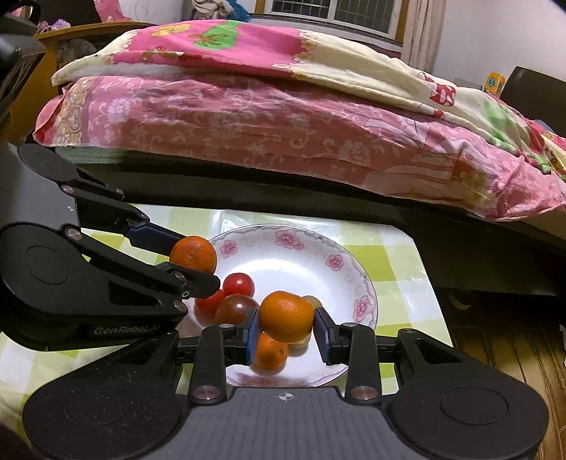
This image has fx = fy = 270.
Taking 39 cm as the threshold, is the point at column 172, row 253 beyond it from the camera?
No

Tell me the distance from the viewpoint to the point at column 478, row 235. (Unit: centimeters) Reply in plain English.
The image puts the point at column 478, row 235 at a depth of 36.1 cm.

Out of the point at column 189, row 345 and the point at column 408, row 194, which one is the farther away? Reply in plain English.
Between the point at column 189, row 345 and the point at column 408, row 194, the greater distance from the camera belongs to the point at column 408, row 194.

